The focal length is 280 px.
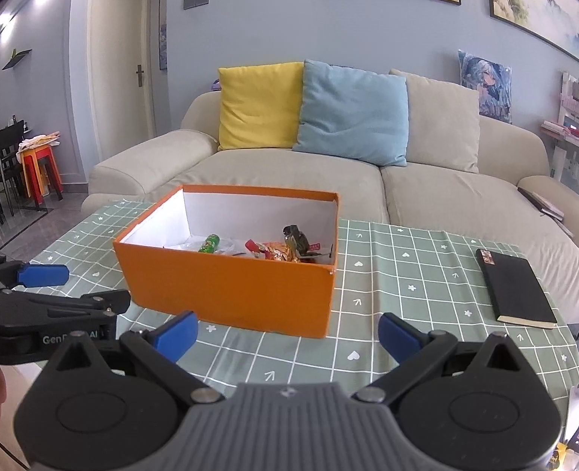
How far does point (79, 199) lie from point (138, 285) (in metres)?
2.197

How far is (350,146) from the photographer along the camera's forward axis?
3.275ft

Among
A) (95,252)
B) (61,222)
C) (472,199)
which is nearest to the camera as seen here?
(95,252)

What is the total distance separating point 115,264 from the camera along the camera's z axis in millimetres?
477

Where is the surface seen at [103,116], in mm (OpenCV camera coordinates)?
(-1681, -1101, 1977)

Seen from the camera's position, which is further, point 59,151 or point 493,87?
point 59,151

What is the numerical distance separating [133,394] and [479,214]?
84.2 centimetres

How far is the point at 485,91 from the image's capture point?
1005 mm

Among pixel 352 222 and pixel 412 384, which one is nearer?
pixel 412 384

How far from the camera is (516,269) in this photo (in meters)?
0.437

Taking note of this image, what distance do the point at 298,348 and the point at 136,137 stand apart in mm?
2973

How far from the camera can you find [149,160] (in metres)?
0.920

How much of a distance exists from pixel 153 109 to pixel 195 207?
277.8 cm

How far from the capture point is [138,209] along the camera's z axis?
2.255 feet

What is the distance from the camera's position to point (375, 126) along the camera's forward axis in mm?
967

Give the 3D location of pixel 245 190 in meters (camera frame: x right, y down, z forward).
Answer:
(-0.078, -0.080, 0.491)

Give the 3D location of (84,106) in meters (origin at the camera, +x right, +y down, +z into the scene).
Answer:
(-1.701, -1.097, 1.696)

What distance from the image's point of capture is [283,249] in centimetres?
39.6

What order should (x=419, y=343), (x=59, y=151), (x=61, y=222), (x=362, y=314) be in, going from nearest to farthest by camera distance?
(x=419, y=343) < (x=362, y=314) < (x=61, y=222) < (x=59, y=151)

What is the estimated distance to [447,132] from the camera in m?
0.973

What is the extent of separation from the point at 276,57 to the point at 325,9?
38.3 centimetres

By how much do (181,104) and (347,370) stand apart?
1713 mm

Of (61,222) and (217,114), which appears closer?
(217,114)
